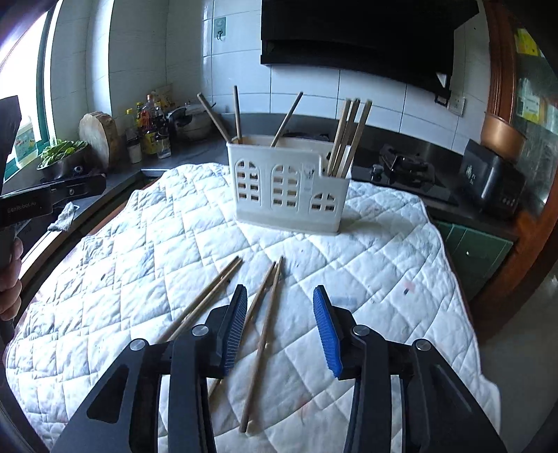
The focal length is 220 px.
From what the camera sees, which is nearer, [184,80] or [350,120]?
[350,120]

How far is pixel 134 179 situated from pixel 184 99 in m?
0.652

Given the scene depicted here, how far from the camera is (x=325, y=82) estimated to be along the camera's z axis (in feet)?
2.609

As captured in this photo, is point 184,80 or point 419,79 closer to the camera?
point 419,79

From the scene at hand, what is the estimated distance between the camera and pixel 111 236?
1.147ft

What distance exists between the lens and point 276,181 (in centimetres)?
31.9

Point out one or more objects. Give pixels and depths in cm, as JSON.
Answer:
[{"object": "quilted cloth", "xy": [384, 279], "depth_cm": 28.6}, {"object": "white holder", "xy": [289, 185], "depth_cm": 31.7}]

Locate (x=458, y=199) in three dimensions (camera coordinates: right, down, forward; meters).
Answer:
(0.665, -0.138, 0.578)

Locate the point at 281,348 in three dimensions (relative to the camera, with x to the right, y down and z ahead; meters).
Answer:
(0.004, 0.120, 0.211)

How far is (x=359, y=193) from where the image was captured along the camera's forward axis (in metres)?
0.484

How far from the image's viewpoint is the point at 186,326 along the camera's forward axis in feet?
0.720

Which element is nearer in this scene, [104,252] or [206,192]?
[104,252]

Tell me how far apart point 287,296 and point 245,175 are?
0.194m

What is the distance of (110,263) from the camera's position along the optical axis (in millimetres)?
289

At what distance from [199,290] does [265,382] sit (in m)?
0.145

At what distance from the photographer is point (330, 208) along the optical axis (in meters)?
0.333

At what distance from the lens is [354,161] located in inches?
29.61

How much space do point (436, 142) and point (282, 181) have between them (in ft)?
3.361
